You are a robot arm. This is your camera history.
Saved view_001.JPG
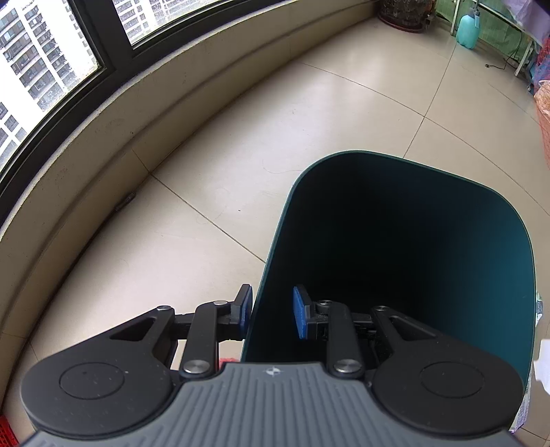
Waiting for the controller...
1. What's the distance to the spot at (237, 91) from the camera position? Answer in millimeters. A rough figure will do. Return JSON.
{"estimate_mm": 629}
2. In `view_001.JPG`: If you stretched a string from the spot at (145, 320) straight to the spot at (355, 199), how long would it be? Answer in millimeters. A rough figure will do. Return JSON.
{"estimate_mm": 182}
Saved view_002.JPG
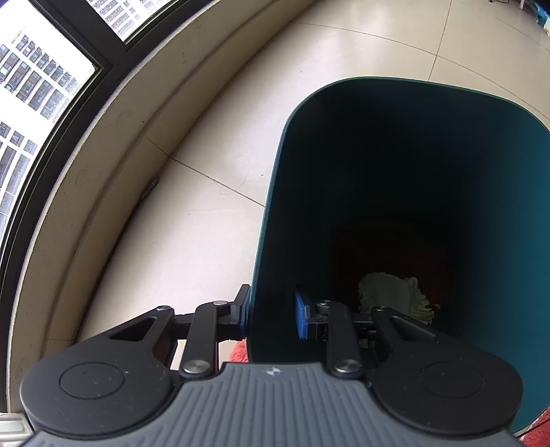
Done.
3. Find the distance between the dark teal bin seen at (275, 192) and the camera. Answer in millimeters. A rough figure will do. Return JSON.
{"estimate_mm": 142}
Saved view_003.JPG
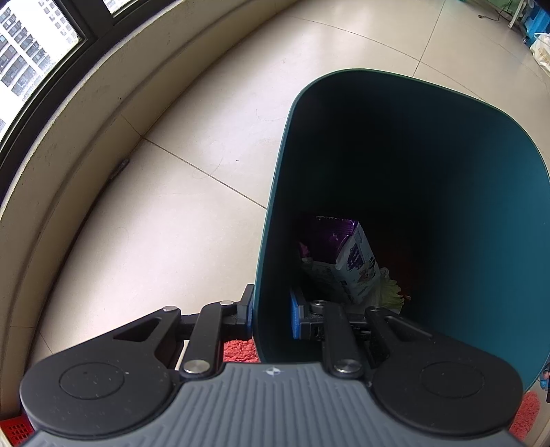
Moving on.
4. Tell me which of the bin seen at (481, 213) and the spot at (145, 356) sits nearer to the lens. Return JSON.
{"estimate": "spot at (145, 356)"}
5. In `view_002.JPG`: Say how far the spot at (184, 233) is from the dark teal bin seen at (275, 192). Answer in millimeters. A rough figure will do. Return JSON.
{"estimate_mm": 389}
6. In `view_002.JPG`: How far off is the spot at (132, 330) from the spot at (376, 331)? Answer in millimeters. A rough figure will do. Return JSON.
{"estimate_mm": 88}
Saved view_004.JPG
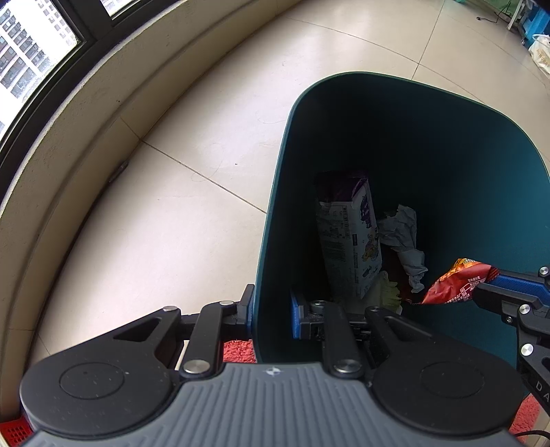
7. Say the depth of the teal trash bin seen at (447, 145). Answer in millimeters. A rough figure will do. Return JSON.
{"estimate_mm": 174}
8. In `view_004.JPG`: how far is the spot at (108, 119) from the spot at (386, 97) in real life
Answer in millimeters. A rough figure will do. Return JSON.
{"estimate_mm": 510}
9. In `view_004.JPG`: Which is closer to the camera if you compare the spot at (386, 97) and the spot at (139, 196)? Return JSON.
{"estimate": "spot at (386, 97)"}
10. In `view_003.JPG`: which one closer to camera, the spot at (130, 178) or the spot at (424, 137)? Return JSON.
{"estimate": "spot at (424, 137)"}
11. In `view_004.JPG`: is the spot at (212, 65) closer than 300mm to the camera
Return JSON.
{"estimate": false}
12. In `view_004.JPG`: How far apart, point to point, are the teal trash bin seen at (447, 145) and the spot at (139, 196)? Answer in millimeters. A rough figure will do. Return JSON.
{"estimate_mm": 507}
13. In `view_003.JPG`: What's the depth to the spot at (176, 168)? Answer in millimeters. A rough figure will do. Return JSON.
{"estimate_mm": 470}
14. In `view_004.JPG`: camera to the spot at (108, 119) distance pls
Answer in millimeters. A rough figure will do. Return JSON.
{"estimate_mm": 417}
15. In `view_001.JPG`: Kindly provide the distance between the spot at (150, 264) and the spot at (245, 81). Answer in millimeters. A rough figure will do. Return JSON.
{"estimate_mm": 530}
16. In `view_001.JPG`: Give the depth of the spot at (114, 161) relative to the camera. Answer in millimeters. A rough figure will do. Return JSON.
{"estimate_mm": 462}
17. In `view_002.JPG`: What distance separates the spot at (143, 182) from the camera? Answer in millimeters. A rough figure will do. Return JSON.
{"estimate_mm": 544}
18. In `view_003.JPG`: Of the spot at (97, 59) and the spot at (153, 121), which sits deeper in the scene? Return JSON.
{"estimate": "spot at (153, 121)"}
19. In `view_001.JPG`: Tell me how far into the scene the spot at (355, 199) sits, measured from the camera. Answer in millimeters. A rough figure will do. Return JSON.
{"estimate_mm": 210}
